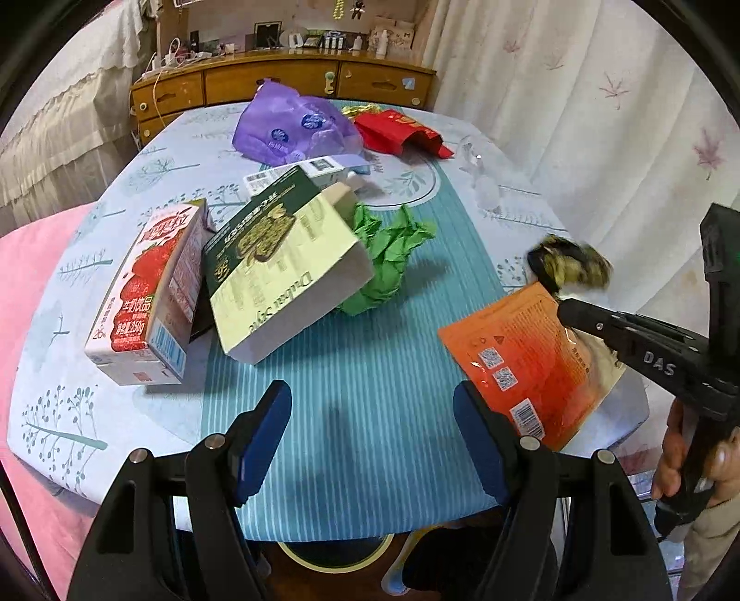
Q: distance between the strawberry milk carton near (148, 301) and the surface at (436, 72)? Report lengths in centimeters.
=> ~111.1 cm
Q: distance between the surface at (242, 91) and the surface at (320, 133)? Report lengths in centimeters.
=> ~86.6 cm
Q: distance between the surface at (256, 532) and the surface at (223, 182)? Report lengths in centimeters.
=> ~30.9 cm
